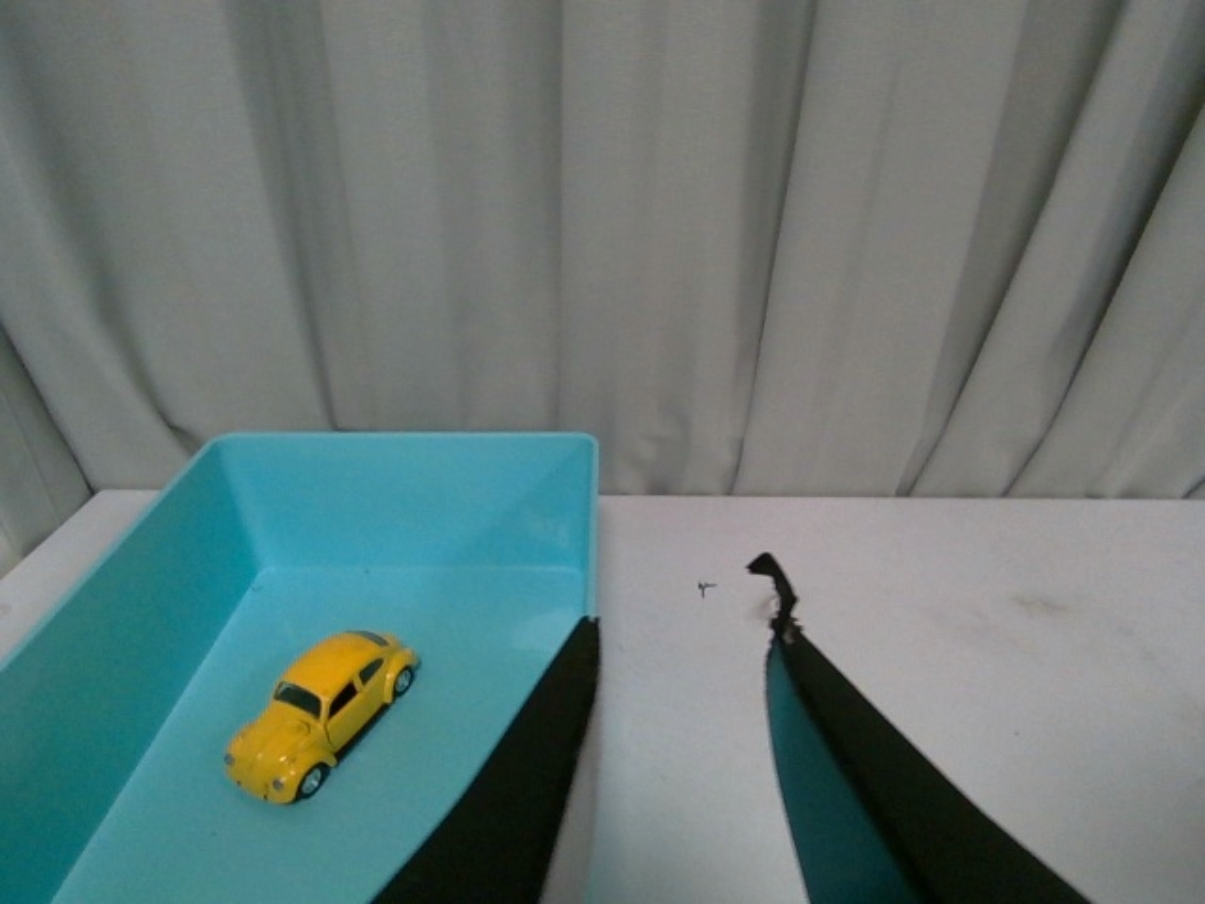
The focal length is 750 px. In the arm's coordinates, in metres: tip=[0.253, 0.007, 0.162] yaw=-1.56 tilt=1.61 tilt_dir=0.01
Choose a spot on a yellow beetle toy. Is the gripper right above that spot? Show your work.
Yellow beetle toy: at (322, 712)
Spot straight below the gripper: below the picture
Gap right in the picture ≈ -0.138 m
Gap up in the picture ≈ 0.182 m
Picture right, in the arm's axes = (cos(yaw), sin(yaw)) = (cos(-1.56), sin(-1.56)) = (0.011, -1.000)
Picture up, in the arm's axes = (-sin(yaw), cos(yaw)) = (1.000, 0.011)
Move = gap right × picture right + gap up × picture up = -0.138 × (0.011, -1.000) + 0.182 × (1.000, 0.011) = (0.180, 0.140) m
Goal = tip + move = (0.253, 0.007) + (0.180, 0.140) = (0.433, 0.147) m
Length of the move = √(0.180² + 0.140²) = 0.228 m
Lined up (within 0.02 m)? 0.228 ≥ 0.02, so no
